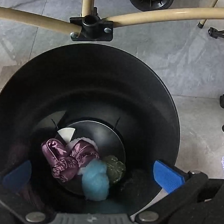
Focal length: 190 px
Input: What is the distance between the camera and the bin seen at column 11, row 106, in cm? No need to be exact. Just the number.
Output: 23
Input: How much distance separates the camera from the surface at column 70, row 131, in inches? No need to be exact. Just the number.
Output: 18
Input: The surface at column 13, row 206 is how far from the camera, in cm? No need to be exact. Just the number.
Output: 6
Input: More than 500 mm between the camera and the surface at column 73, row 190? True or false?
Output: false
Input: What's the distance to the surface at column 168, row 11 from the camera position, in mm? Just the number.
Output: 188
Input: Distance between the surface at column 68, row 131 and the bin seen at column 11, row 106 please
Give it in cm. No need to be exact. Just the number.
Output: 24
